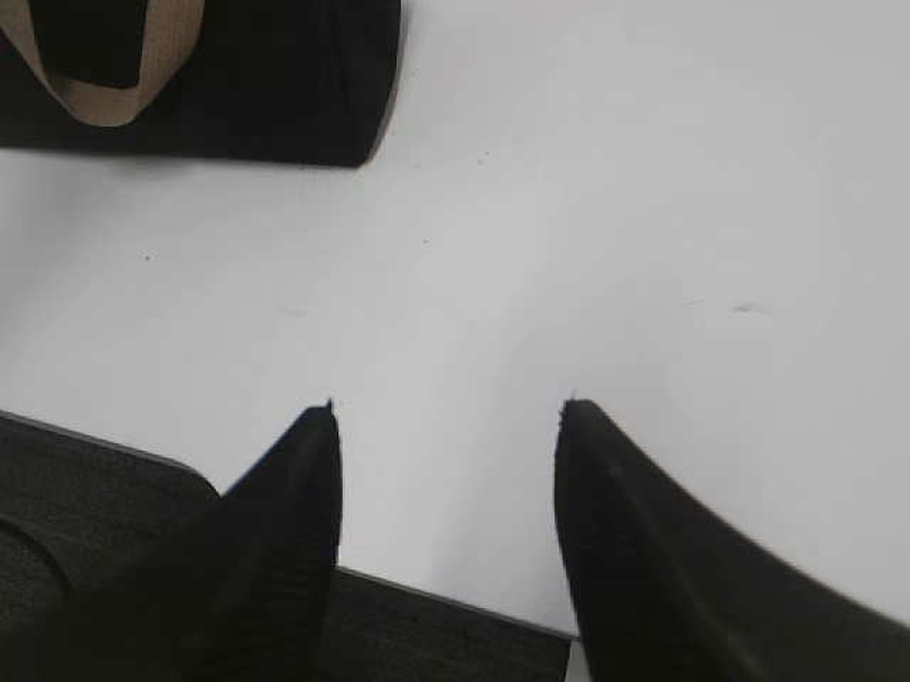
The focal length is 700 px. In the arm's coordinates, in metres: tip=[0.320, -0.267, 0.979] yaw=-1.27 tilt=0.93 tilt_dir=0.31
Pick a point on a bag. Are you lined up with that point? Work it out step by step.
Bag: at (270, 78)
Spot straight below the gripper: (452, 606)
Gap right in the picture ≈ -0.091 m
Gap up in the picture ≈ 0.249 m
Picture right, in the arm's axes = (cos(yaw), sin(yaw)) = (cos(-1.27), sin(-1.27)) = (0.296, -0.955)
Picture up, in the arm's axes = (-sin(yaw), cos(yaw)) = (0.955, 0.296)
Move = gap right · picture right + gap up · picture up = -0.091 · (0.296, -0.955) + 0.249 · (0.955, 0.296) = (0.211, 0.161) m
Goal = tip + move = (0.320, -0.267) + (0.211, 0.161) = (0.531, -0.106) m
Distance to move = √(0.211² + 0.161²) = 0.265 m
Lined up (within 0.02 m)? 0.265 ≥ 0.02, so no
